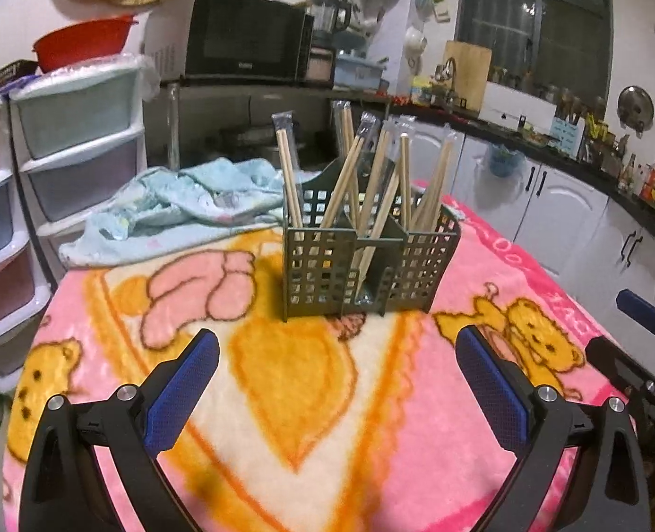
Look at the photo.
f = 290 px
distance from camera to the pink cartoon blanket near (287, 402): 224 millimeters
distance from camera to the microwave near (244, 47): 607 millimeters
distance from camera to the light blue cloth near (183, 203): 415 millimeters
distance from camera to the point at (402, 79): 1553 millimeters
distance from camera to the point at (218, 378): 232 millimeters
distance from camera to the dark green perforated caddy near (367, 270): 301 millimeters
